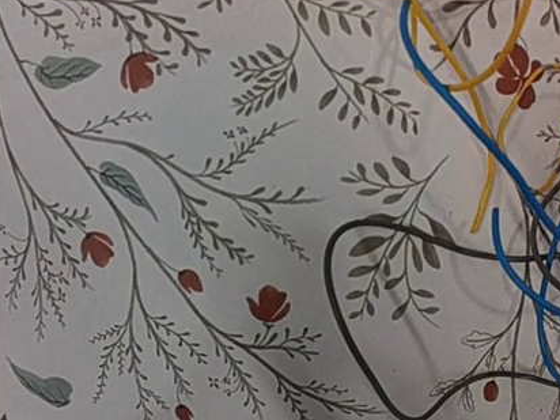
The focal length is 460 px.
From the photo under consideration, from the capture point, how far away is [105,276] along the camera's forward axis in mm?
139

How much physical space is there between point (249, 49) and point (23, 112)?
77 mm

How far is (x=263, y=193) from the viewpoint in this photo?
0.439 feet

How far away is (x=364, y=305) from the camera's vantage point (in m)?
0.135

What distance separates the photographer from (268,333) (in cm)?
13.8

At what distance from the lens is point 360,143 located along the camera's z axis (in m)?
0.131

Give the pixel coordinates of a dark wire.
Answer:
(337, 307)

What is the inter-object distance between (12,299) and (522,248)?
171mm

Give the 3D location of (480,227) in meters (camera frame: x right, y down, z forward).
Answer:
(0.060, 0.005, 0.131)

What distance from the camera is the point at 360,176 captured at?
0.431ft

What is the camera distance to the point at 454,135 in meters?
0.129

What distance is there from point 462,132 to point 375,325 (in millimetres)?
64

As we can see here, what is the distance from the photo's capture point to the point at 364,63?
0.421 ft

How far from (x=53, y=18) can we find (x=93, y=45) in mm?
20

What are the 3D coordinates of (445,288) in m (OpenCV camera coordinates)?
(0.050, 0.024, 0.133)
